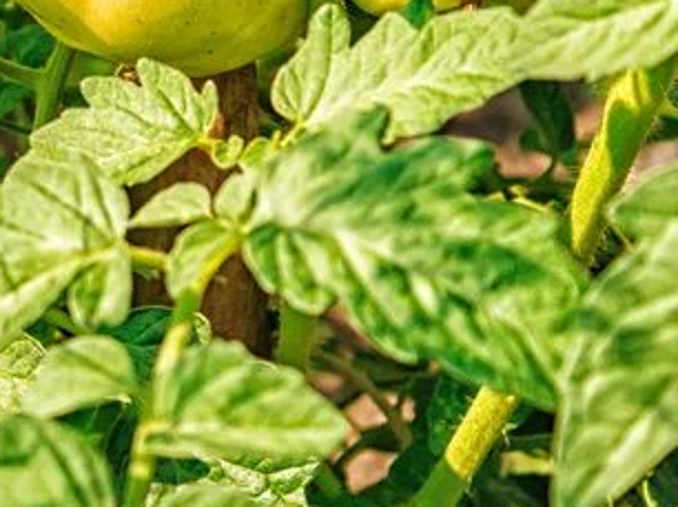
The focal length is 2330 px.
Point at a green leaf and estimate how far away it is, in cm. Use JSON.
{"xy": [413, 253], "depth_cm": 43.4}
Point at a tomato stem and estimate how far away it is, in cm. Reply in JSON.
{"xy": [581, 242], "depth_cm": 58.1}
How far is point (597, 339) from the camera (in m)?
0.41
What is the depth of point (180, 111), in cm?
51.2
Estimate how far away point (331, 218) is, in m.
0.44
